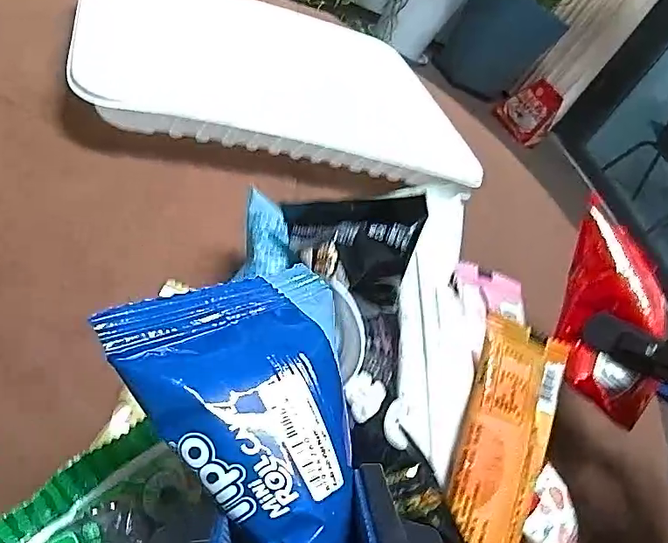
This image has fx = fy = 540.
The point at (49, 194) lies at roughly 26.0cm from the camera.
Along the camera's viewing axis, the point at (536, 43) is 253.6cm out.
The straight-line distance between the point at (304, 146) and the point at (128, 178) is 12.6cm.
From the look of it, the point at (304, 146) is 36.9cm from the camera.
From the look of it, the point at (128, 178) is 29.6cm from the camera.
From the look of it, the point at (2, 292) is 21.1cm from the camera.
The point at (164, 393) has a depth from the camera of 8.9cm.
